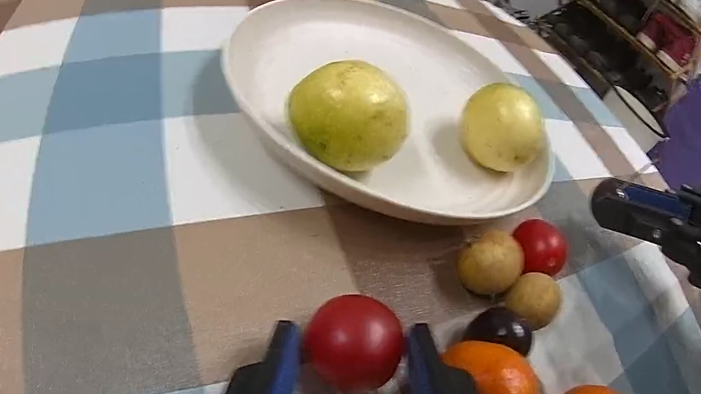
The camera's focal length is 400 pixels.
* **width of the tomato at [354, 338]:** 33 mm
* **farthest of the plate at [288, 37] and the tomato at [354, 338]:** the plate
